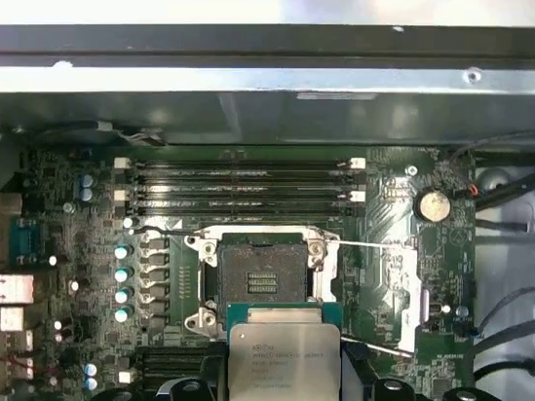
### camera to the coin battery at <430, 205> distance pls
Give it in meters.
Roughly 0.254 m.

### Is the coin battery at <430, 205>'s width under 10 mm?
Nope.

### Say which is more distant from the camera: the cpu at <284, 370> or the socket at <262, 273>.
The socket is farther.

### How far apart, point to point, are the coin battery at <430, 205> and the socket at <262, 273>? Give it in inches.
That's roughly 4.7 in.

